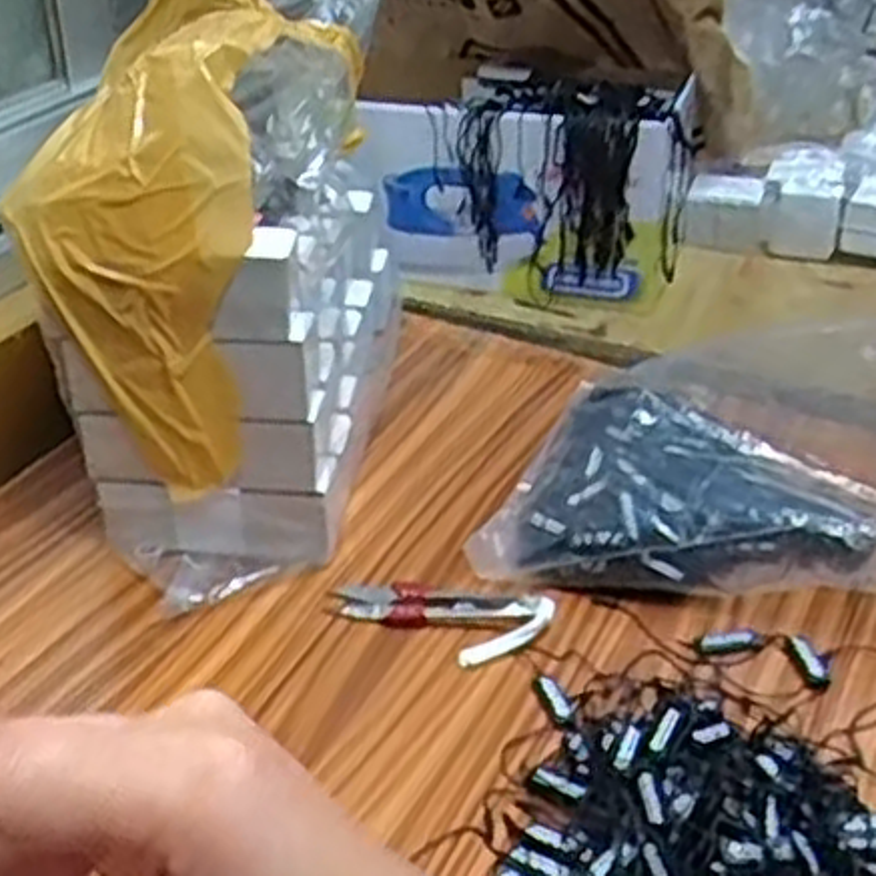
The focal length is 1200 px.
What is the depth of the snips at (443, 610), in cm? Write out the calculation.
Opposite edges: (332, 601), (554, 618)
True size ≈ 10.6 cm
Size in the image = √((554 − 332)² + (618 − 601)²) = 223 px
Distance from the camera = focal length × true size / size in the image = 1200 × 10.6 / 223 = 57.0 cm
